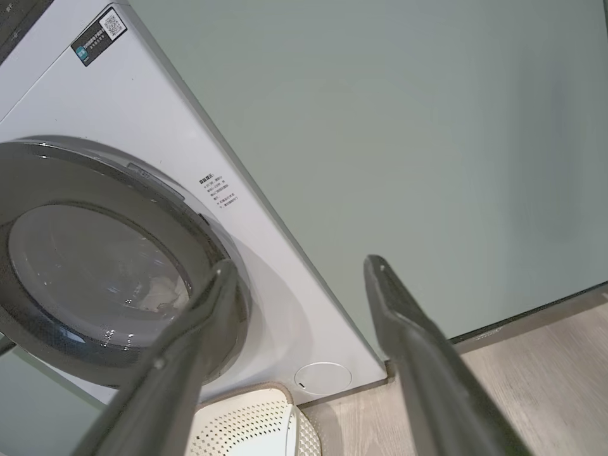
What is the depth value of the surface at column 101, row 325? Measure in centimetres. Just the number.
55.4

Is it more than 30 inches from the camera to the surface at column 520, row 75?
Nope

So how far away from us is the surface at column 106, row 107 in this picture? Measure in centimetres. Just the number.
33.9

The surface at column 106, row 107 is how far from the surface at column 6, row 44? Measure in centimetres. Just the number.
11.9

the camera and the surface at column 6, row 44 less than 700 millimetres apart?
Yep

